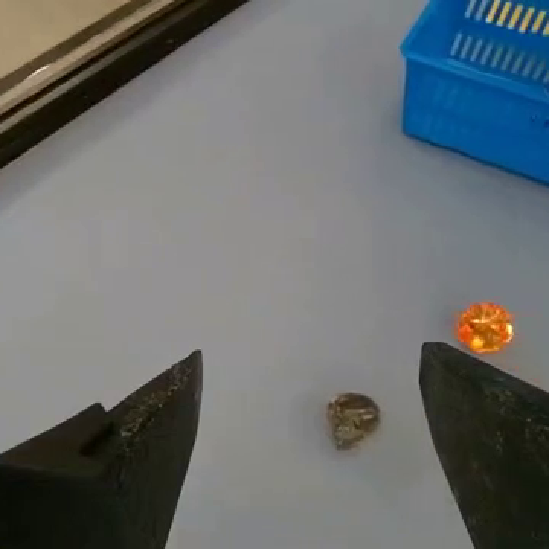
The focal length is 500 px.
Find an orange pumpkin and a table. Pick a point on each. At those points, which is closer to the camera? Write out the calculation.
Orange pumpkin: pixel (487, 327), depth: about 21.9 cm
Table: pixel (67, 261), depth: about 24.6 cm
Compare the depths: 21.9 < 24.6
Closer: orange pumpkin
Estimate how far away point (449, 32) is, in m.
0.33
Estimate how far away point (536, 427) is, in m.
0.07
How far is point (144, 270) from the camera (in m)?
0.24
